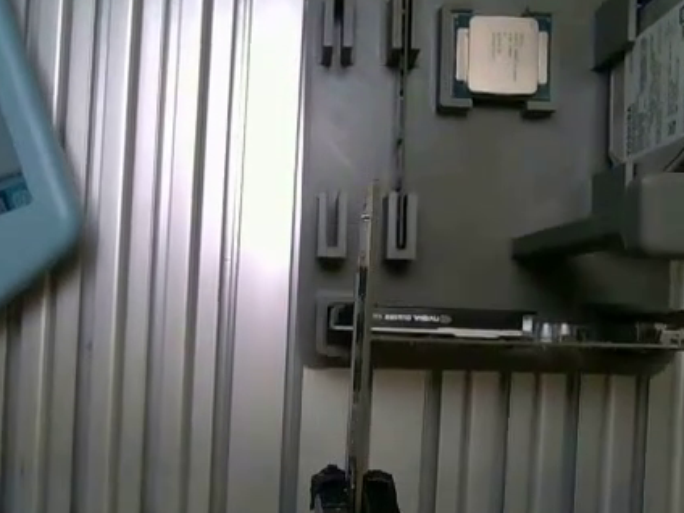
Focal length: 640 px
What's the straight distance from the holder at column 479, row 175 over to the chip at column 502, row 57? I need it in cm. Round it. 6 centimeters
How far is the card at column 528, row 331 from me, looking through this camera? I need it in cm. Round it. 28 centimeters
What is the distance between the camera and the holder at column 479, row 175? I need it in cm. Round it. 36 centimeters
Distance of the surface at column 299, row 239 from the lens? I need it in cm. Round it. 36 centimeters
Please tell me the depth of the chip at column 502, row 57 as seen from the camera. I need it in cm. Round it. 35 centimeters
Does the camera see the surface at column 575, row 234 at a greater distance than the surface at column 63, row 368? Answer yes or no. No
